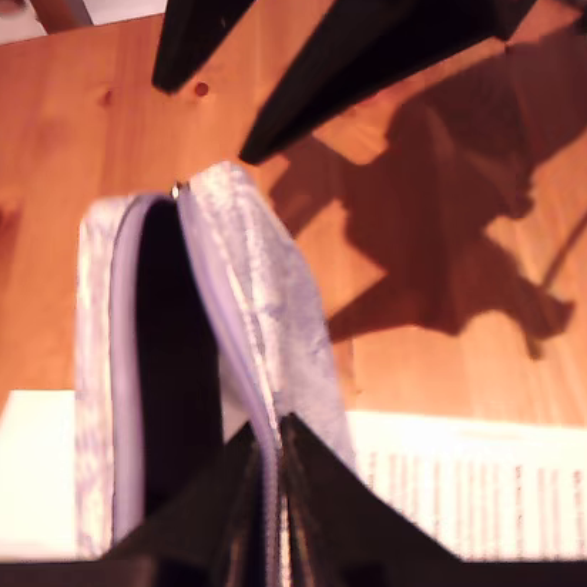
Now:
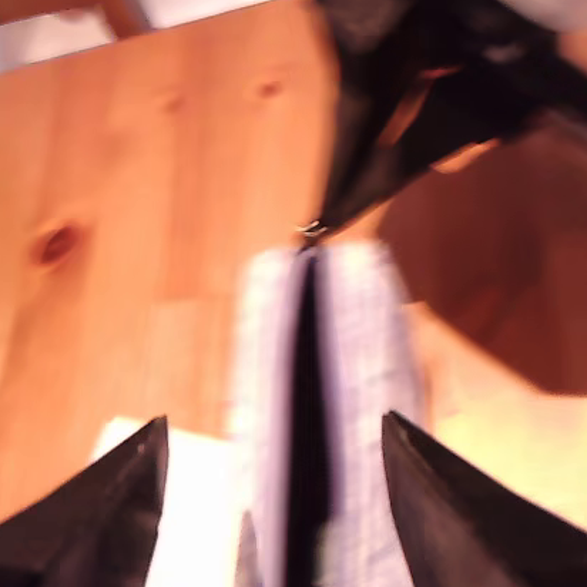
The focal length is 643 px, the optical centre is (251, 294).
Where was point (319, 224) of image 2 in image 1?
hidden
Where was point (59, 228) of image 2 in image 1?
out of view
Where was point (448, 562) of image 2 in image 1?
on the gripper
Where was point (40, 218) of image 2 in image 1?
out of view
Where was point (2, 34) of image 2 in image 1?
out of view
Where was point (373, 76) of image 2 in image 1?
moved
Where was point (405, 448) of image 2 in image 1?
on the gripper
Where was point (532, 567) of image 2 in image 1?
on the gripper
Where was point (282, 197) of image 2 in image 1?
hidden
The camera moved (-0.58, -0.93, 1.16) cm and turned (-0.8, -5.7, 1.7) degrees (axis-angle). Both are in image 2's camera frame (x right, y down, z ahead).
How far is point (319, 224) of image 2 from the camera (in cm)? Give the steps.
In image 1: hidden, so can't triangulate
Depth by eye ≈ 24.5 cm
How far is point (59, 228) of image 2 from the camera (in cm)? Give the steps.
In image 1: out of view, so can't triangulate
Depth by eye ≈ 38.2 cm
